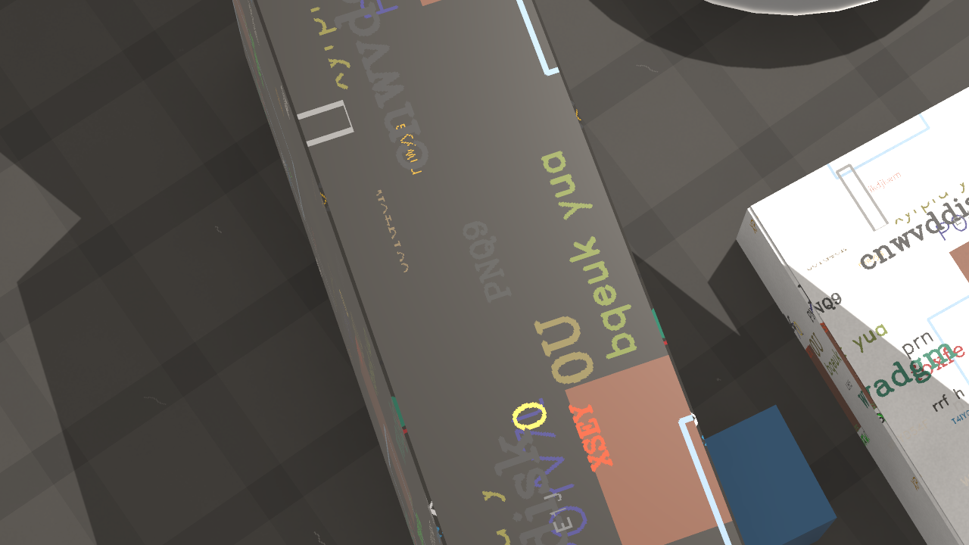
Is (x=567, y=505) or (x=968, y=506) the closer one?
(x=567, y=505)

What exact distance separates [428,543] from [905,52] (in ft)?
0.78

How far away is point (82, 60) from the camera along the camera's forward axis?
704mm

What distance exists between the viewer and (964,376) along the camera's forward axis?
647 millimetres

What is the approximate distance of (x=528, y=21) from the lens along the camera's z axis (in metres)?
0.54

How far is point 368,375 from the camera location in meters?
0.60

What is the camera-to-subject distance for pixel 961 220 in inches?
26.01

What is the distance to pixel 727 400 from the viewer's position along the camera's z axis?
2.216 ft

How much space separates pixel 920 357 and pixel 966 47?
0.370 ft

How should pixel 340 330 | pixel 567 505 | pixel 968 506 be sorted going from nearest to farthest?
pixel 567 505, pixel 968 506, pixel 340 330

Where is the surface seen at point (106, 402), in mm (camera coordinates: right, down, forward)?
(-110, 38, 674)

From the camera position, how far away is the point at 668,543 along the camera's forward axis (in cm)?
50.7

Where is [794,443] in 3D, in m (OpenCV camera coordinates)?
(0.085, 0.047, 0.636)

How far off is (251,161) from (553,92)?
0.18m

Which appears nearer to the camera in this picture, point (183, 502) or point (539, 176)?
point (539, 176)

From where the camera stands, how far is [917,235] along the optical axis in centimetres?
65.9

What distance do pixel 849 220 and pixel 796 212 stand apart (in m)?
0.01
